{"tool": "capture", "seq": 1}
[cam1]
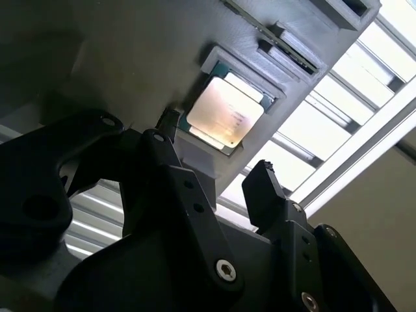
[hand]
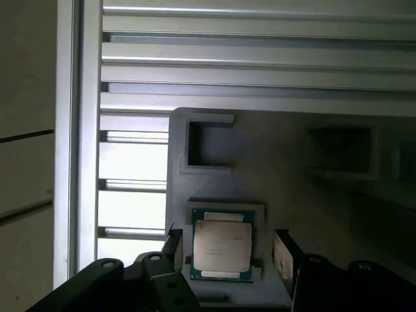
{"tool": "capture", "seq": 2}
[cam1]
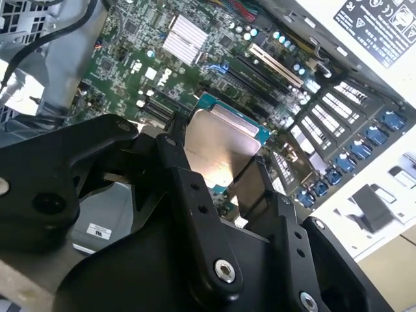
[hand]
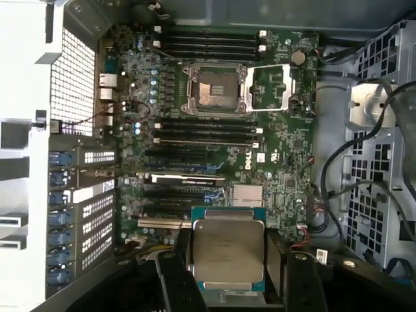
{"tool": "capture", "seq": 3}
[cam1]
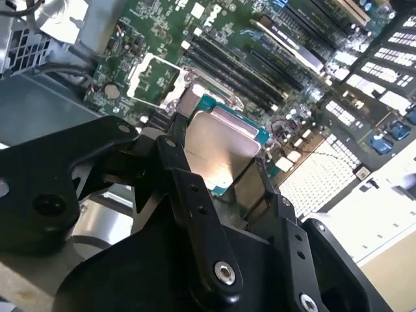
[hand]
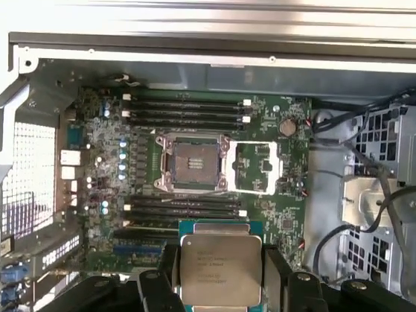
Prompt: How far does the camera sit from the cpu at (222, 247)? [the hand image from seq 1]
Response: around 7.4 inches

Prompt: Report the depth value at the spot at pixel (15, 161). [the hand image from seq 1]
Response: around 40.4 inches

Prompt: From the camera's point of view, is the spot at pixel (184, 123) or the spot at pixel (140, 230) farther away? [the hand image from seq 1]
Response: the spot at pixel (140, 230)

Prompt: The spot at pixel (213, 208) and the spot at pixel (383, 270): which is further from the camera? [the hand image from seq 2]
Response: the spot at pixel (383, 270)

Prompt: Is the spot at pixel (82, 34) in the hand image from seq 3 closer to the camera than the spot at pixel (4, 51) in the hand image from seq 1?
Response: yes

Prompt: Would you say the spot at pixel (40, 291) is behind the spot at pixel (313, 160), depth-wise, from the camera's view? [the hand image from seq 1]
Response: yes

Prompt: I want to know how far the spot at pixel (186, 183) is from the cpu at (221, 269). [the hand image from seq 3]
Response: around 8.9 inches

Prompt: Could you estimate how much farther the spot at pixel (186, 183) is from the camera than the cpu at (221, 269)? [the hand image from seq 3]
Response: around 8.7 inches

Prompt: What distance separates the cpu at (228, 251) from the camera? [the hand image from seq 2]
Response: around 6.1 inches

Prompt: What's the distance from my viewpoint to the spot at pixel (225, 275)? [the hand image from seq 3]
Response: around 6.0 inches

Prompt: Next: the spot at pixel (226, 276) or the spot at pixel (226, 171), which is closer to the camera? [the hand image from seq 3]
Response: the spot at pixel (226, 276)

